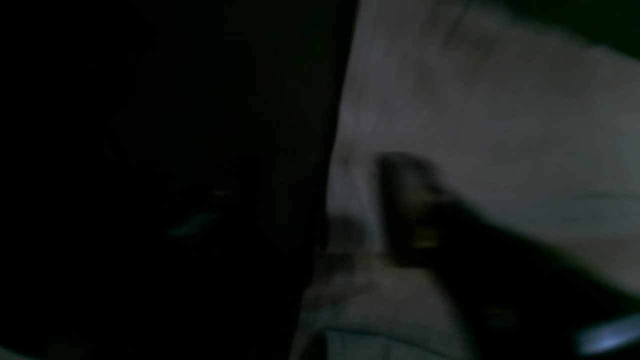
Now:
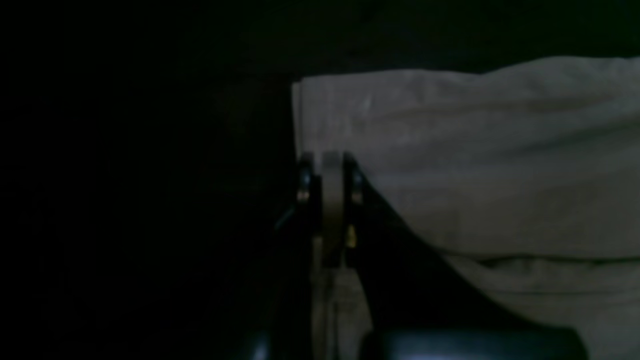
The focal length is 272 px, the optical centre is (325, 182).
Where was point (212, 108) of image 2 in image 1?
[232, 93]
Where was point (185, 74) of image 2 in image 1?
[210, 40]
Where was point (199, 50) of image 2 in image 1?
[239, 19]
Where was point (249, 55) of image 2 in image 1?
[299, 49]
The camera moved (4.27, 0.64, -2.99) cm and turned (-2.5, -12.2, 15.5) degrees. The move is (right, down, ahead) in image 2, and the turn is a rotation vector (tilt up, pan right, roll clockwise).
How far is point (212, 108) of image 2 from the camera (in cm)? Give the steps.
In image 1: (232, 93)
Lens distortion: small
With the camera's turn undone = (232, 93) rotated by (2.5, 12.2, -15.5) degrees = (271, 105)
Shift in x = 271 - 212 = 59 px
Pixels from centre = 271 - 325 = -54 px
Depth = (focal length · move right - pixels from centre · move ahead) / shift = (272 · 4.27 - (-54) · (-2.99)) / 59 = (1161.44 - 161.46) / 59 = 999.98 / 59 = 16.9 cm
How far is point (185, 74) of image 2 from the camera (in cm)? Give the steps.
In image 1: (210, 40)
Lens distortion: small
With the camera's turn undone = (210, 40) rotated by (2.5, 12.2, -15.5) degrees = (239, 63)
Shift in x = 239 - 185 = 54 px
Pixels from centre = 239 - 325 = -86 px
Depth = (focal length · move right - pixels from centre · move ahead) / shift = (272 · 4.27 - (-86) · (-2.99)) / 54 = (1161.44 - 257.14) / 54 = 904.3 / 54 = 16.7 cm
